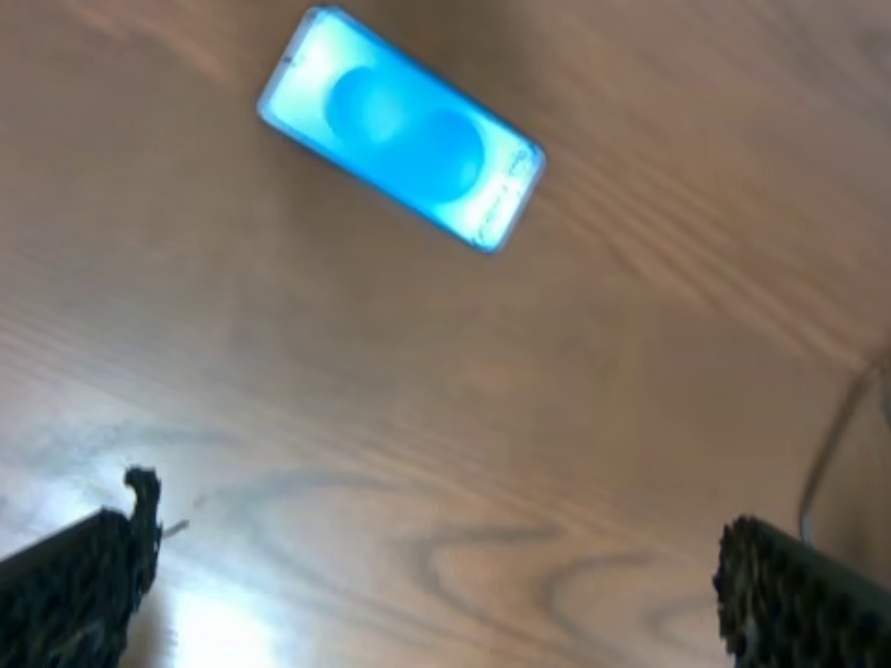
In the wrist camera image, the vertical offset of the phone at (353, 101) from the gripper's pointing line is 41 mm up.
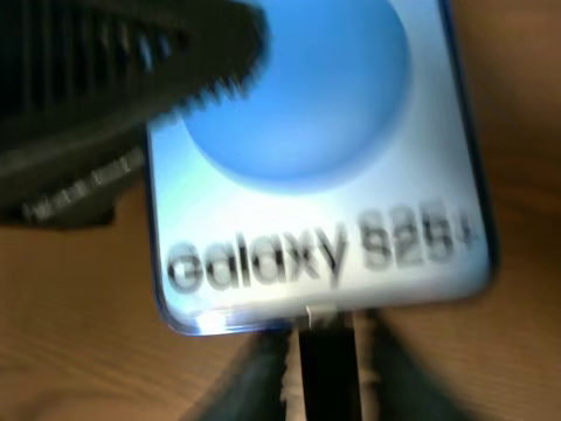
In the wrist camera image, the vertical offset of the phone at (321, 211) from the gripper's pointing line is 39 mm up.
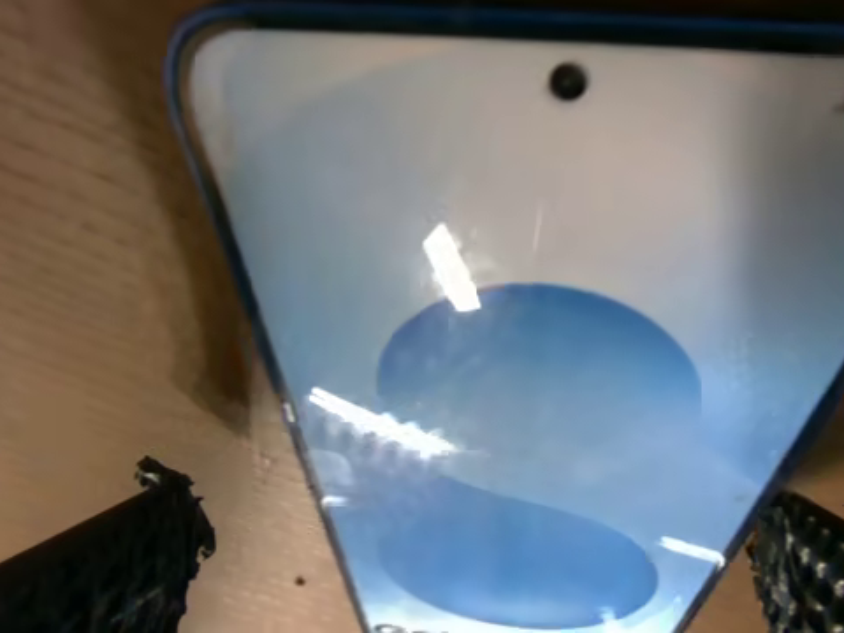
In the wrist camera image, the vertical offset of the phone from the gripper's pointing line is 55 mm up.
